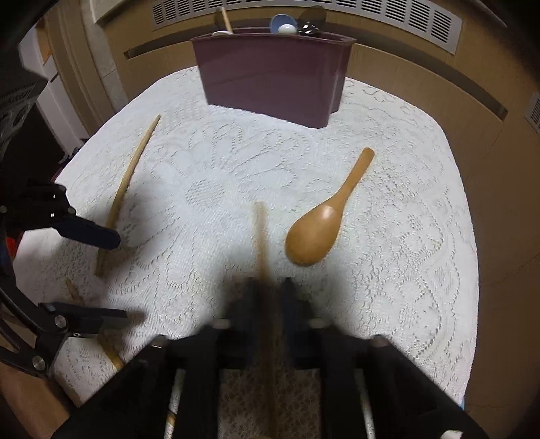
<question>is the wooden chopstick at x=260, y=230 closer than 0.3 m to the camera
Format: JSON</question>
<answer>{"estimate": true}</answer>
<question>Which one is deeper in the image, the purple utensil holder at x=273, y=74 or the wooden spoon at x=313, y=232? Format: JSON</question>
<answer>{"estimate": "purple utensil holder"}</answer>
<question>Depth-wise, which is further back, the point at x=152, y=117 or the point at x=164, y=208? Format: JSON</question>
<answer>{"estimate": "point at x=152, y=117"}</answer>
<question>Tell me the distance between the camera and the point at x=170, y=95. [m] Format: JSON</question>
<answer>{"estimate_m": 0.285}</answer>
